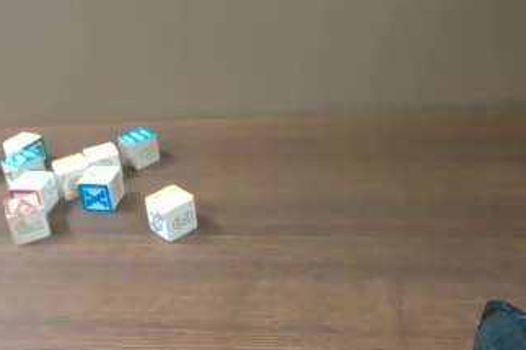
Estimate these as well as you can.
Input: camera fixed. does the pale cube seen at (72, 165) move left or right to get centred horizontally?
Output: Right.
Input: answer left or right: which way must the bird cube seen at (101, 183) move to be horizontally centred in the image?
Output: Right.
